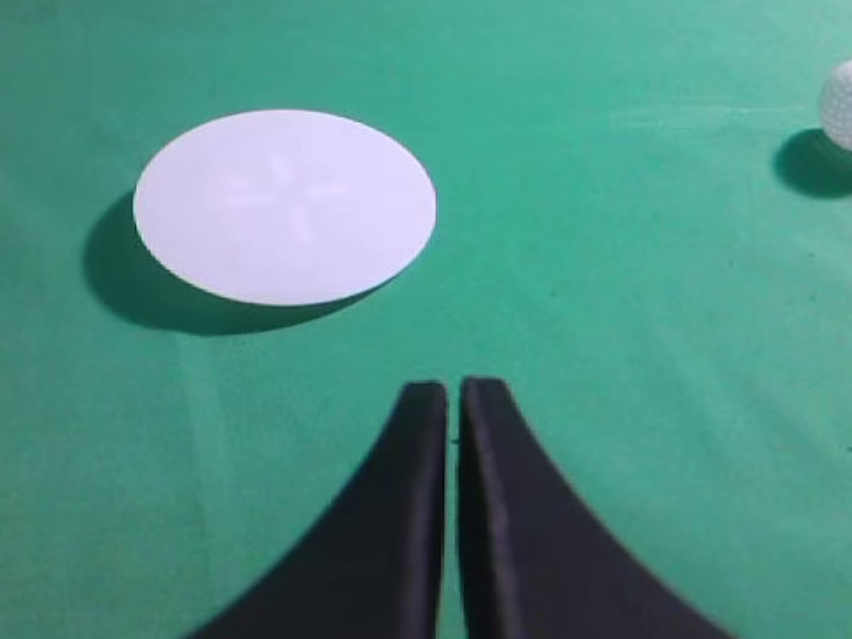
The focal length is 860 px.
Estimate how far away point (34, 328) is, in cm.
31.0
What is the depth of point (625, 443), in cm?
26.7
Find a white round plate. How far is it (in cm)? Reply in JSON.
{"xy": [284, 205], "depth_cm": 35.1}
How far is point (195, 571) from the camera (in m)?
0.24
